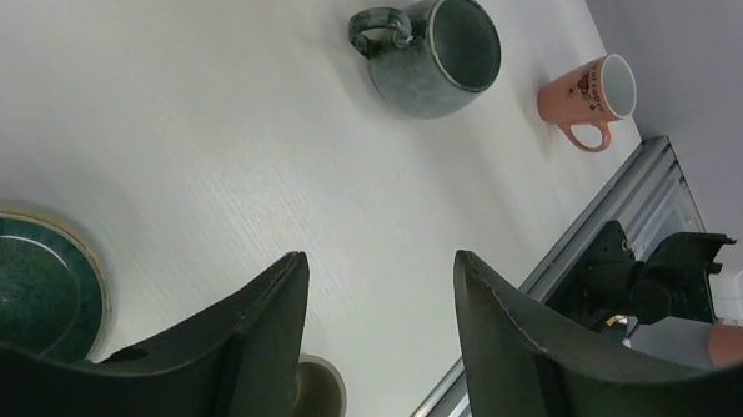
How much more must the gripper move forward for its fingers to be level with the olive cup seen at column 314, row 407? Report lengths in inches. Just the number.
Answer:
1.1
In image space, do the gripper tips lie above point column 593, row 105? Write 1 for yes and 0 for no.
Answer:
0
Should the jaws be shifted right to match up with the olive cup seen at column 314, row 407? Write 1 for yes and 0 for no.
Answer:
0
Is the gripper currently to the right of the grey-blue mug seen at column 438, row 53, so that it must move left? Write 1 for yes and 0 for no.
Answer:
0
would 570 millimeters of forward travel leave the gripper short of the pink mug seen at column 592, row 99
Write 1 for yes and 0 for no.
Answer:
0
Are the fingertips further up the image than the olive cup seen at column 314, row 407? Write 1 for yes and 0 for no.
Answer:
1
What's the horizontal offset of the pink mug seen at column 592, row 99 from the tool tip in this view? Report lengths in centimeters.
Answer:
right: 22.1
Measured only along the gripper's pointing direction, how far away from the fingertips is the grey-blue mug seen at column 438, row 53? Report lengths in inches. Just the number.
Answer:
10.1
